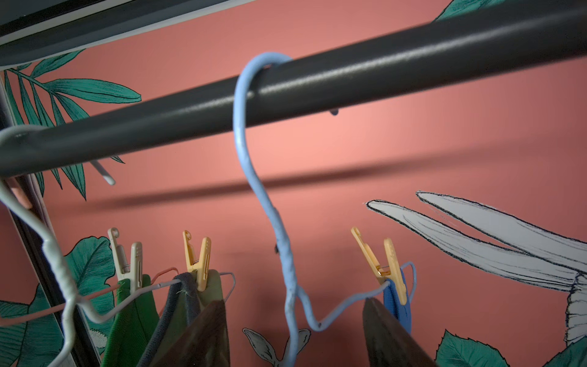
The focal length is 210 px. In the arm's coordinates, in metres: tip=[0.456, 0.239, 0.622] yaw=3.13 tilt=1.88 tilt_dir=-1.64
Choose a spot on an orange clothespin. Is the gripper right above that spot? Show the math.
Orange clothespin: at (202, 276)
Going straight down, the gripper lands at: (292, 306)
Error right in the image ≈ -0.093 m
Error up in the image ≈ 0.101 m
Image right, in the arm's axes = (cos(yaw), sin(yaw)) = (cos(3.13), sin(3.13)) = (-1.000, 0.012)
Image up, in the arm's axes = (-sin(yaw), cos(yaw)) = (-0.012, -1.000)
Move = error right × image right + error up × image up = -0.093 × (-1.000, 0.012) + 0.101 × (-0.012, -1.000) = (0.092, -0.102) m
Target = tip + move = (0.456, 0.239) + (0.092, -0.102) = (0.548, 0.137) m
Length of the move = √(0.092² + (-0.102)²) = 0.137 m
Lined up (within 0.02 m)? 0.137 ≥ 0.02, so no
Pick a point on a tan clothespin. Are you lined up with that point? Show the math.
Tan clothespin: at (135, 274)
Going straight down, the gripper lands at: (292, 306)
Error right in the image ≈ -0.181 m
Error up in the image ≈ 0.127 m
Image right, in the arm's axes = (cos(yaw), sin(yaw)) = (cos(3.13), sin(3.13)) = (-1.000, 0.012)
Image up, in the arm's axes = (-sin(yaw), cos(yaw)) = (-0.012, -1.000)
Move = error right × image right + error up × image up = -0.181 × (-1.000, 0.012) + 0.127 × (-0.012, -1.000) = (0.179, -0.129) m
Target = tip + move = (0.456, 0.239) + (0.179, -0.129) = (0.635, 0.110) m
Length of the move = √(0.179² + (-0.129)²) = 0.221 m
Lined up (within 0.02 m)? 0.221 ≥ 0.02, so no
